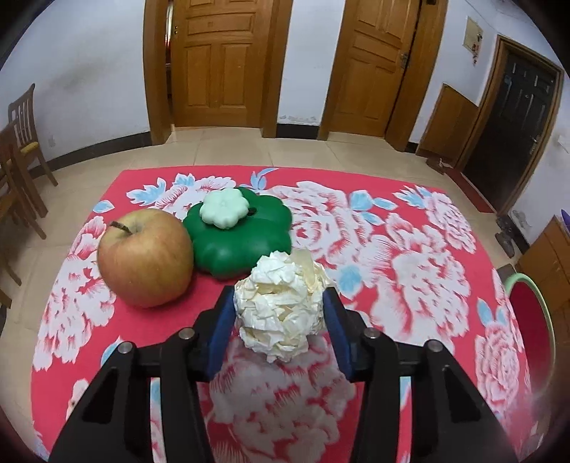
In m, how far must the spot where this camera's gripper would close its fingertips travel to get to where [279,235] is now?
0.054

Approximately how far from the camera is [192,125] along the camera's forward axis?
5.420 ft

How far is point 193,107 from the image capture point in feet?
5.011

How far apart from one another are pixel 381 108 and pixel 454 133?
0.936 meters

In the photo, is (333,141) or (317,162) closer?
(317,162)

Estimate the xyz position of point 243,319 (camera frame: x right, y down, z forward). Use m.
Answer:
(-0.019, 0.041, 0.101)

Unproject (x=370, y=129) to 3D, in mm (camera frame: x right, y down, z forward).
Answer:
(912, -1097, 1952)

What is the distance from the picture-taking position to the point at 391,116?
186.2 centimetres

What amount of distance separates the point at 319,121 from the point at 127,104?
60.10 inches

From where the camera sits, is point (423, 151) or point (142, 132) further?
point (423, 151)

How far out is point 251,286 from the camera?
0.105m

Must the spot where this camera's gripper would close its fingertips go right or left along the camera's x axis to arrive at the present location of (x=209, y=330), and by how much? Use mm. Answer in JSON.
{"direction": "left", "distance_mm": 28}

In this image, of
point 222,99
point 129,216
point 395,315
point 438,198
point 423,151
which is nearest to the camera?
point 129,216

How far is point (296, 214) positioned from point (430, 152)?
2.519 m

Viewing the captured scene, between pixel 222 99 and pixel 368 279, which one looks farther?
pixel 222 99

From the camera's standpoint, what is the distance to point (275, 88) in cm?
130.7

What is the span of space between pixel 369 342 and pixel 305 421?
0.286 ft

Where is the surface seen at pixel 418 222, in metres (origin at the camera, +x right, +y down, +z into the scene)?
(0.177, -0.018, 0.245)

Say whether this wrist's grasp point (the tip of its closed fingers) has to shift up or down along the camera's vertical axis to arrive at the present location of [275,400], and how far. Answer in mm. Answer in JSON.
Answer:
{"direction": "down", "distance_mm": 69}

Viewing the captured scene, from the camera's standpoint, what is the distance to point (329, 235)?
0.210 m

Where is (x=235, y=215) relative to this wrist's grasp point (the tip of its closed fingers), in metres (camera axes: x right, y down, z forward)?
(-0.034, -0.050, 0.029)

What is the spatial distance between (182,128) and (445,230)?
6.686 ft

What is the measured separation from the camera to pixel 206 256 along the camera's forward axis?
0.503ft

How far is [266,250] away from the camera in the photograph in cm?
16.3

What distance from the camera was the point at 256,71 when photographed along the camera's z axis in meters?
1.325

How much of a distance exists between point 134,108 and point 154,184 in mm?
1560

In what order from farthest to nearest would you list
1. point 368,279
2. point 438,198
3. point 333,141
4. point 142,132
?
point 333,141 > point 142,132 > point 438,198 > point 368,279
